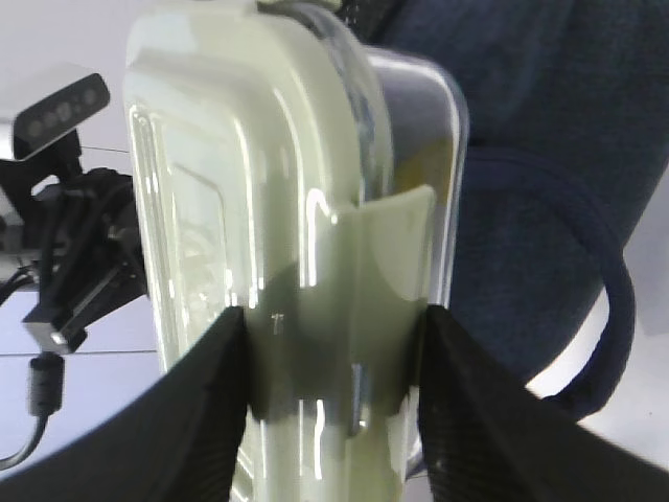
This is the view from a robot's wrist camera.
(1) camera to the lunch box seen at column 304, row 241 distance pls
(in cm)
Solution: around 9.4 centimeters
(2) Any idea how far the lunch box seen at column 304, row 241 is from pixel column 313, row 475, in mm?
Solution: around 52 millimeters
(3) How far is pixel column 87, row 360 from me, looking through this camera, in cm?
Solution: around 111.0 centimeters
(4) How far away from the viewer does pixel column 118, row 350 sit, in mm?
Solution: around 1117 millimeters
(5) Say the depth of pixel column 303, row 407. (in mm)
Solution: around 105 millimeters
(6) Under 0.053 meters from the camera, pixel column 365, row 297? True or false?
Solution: false
